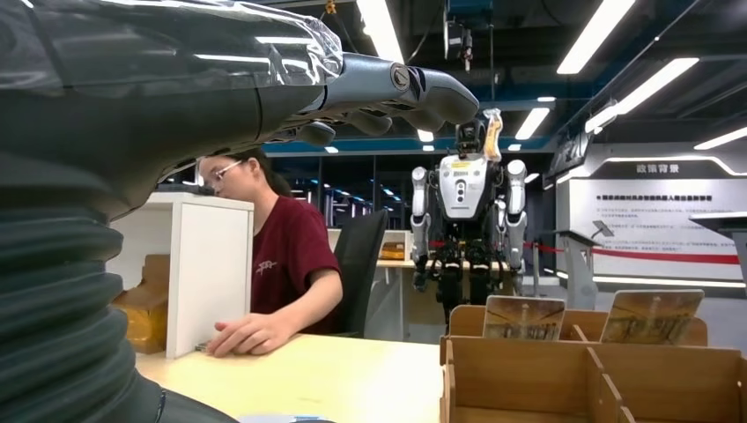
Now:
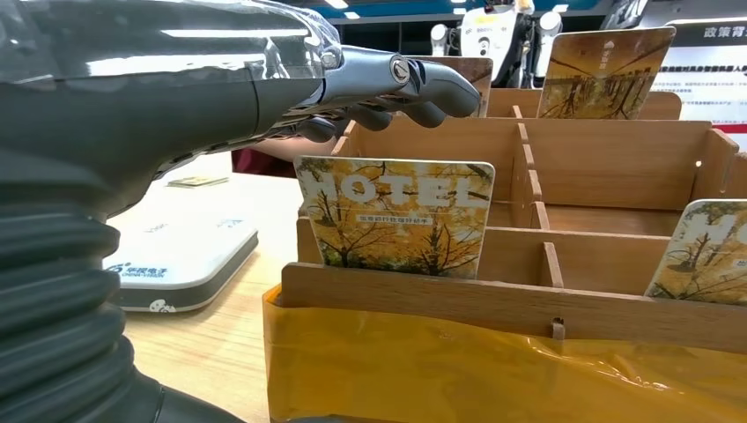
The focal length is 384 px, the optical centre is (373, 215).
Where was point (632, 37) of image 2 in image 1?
[673, 295]
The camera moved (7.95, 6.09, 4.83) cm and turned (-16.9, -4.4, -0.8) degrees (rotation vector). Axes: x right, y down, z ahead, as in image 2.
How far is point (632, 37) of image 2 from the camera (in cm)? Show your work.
In image 1: (673, 295)
Lens distortion: small
Corrected for the turn = (673, 295) rotated by (16.9, 4.4, 0.8) degrees = (716, 186)
Parallax in y = 186 - 37 = 149 px
Pixels from centre = 186 - 215 = -29 px
Depth = (focal length × move down - pixels from centre × move ahead) / parallax = (384 × 6.09 - (-29) × 4.83) / 149 = (2338.56 - (-140.07)) / 149 = 2478.63 / 149 = 16.6 cm
